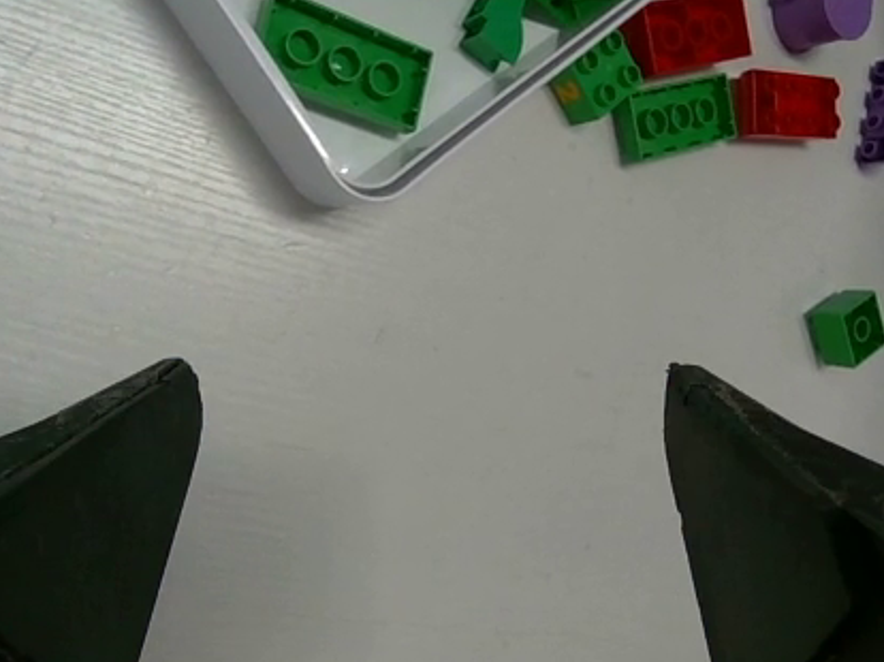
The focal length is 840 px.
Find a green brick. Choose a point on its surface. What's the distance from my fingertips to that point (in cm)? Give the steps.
Where the fingertips would meet: pixel (428, 382), depth ≈ 14.9 cm
Green brick: pixel (342, 65), depth ≈ 30.4 cm
Ahead = object depth − fingertip depth = 30.4 − 14.9 = 15.5 cm
Right of the fingertips ≈ -3.7 cm
Down from the fingertips ≈ -9.8 cm
Distance = √(ahead² + right² + down²) = √(15.5² + (-3.7)² + (-9.8)²) = 18.7 cm
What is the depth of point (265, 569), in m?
0.306
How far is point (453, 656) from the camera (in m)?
0.348
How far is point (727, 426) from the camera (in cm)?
11.3
